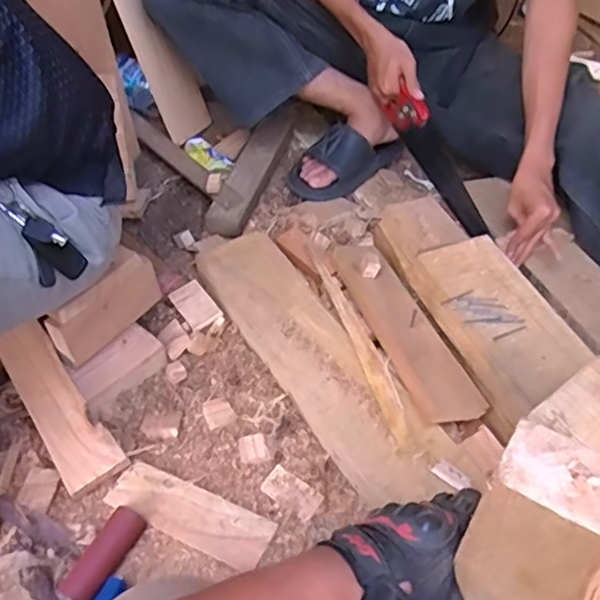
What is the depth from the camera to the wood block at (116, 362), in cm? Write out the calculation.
Edge pixels: (80, 393), (159, 340)
Real size parallel to the image plane ~ 12.6 cm
Size in pixels = sqrt((159 - 80)**2 + (393 - 340)**2) = 95 px
Focal length ~ 610 px
Distance = focal length * real size / size in pixels = 610 * 12.6 / 95 = 80.9 cm
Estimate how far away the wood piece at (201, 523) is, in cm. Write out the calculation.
Edge pixels: (119, 478), (265, 551)
Real size parallel to the image plane ~ 18.5 cm
Size in pixels = sqrt((265 - 119)**2 + (551 - 478)**2) = 163 px
Distance = focal length * real size / size in pixels = 610 * 18.5 / 163 = 69.2 cm
